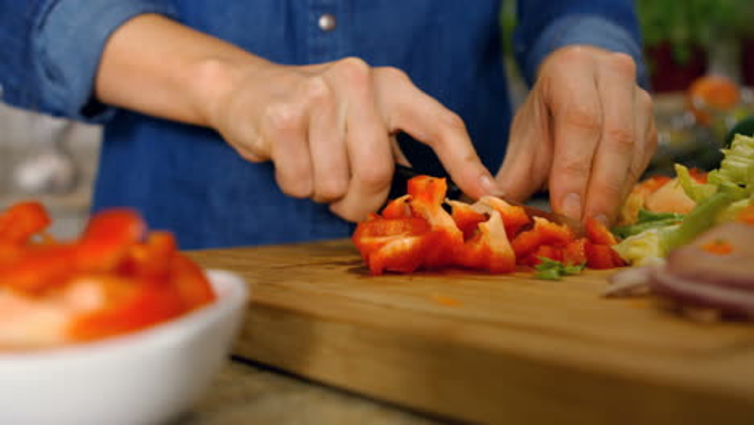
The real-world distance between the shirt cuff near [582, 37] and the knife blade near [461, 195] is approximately 19.7 cm.
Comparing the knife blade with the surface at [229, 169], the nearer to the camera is the knife blade.
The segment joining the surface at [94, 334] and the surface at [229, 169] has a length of 45.3 cm.
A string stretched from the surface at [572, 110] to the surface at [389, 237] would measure 16.9 cm.
